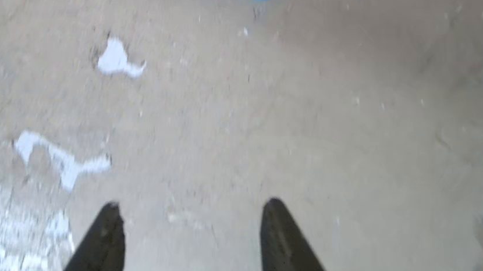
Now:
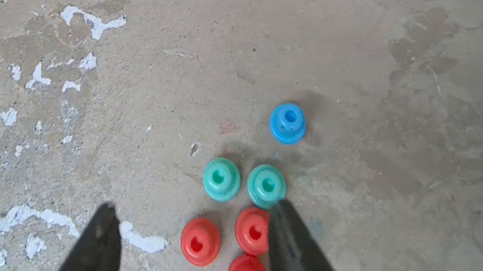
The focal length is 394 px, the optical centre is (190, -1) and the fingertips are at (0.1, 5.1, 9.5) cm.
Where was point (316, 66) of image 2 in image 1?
[375, 252]
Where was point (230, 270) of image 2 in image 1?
out of view
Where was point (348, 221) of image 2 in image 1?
out of view
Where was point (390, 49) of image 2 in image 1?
[475, 232]
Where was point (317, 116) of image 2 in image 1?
out of view
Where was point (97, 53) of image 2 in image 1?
[70, 212]
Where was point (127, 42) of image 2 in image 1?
[112, 196]
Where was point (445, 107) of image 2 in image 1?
out of view
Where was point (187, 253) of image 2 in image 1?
out of view
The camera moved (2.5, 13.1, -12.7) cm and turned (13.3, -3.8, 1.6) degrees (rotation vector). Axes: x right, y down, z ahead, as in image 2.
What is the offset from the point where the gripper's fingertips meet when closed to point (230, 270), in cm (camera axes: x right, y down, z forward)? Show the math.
In image 1: out of view, so can't triangulate
Depth by eye ~ 24.3 cm
Right of the camera ~ 2.5 cm
Down from the camera ~ 15.6 cm
Offset = (right, down, depth) - fingertips = (2.5, 15.6, 24.3) - (0.1, 5.1, 9.5) = (2.4, 10.5, 14.8) cm
Between the fingers? no
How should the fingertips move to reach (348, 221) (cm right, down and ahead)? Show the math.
In image 1: out of view, so can't triangulate
Depth by eye ~ 26.4 cm
Right of the camera ~ 10.6 cm
Down from the camera ~ 13.9 cm
Offset = (right, down, depth) - fingertips = (10.6, 13.9, 26.4) - (0.1, 5.1, 9.5) = (10.5, 8.8, 16.9) cm
Between the fingers? no
